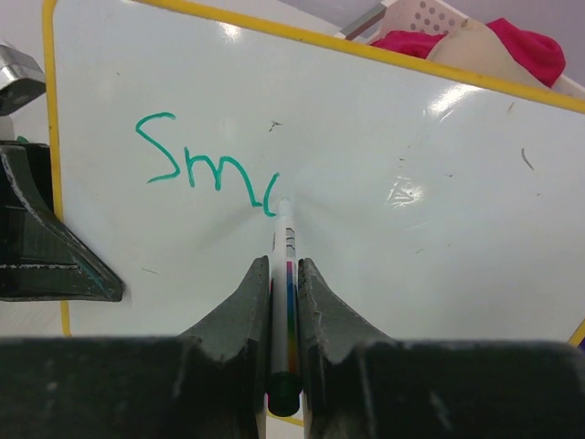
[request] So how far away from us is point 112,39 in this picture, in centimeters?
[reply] 20.9 centimeters
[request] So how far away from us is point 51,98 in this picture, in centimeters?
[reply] 22.4 centimeters
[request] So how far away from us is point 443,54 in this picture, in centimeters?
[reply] 40.1 centimeters
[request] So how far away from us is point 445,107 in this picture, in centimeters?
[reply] 20.6 centimeters
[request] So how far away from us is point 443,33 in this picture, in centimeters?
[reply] 49.1 centimeters
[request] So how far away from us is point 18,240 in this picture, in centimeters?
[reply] 24.5 centimeters
